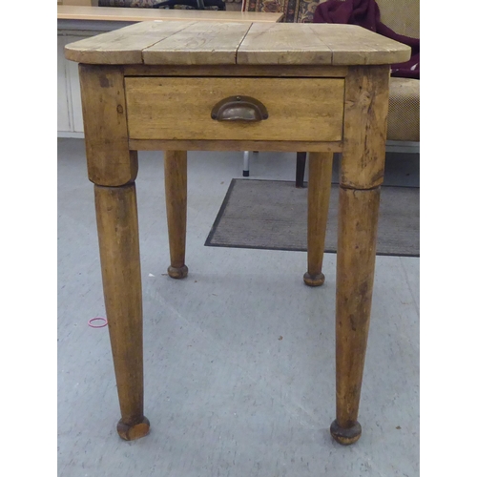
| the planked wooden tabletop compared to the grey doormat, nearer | The planked wooden tabletop |
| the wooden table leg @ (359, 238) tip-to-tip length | 72 centimetres |
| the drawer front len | 40 centimetres |
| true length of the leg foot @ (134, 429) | 7 centimetres |
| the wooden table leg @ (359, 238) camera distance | 176 centimetres |
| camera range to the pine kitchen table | 166 centimetres |
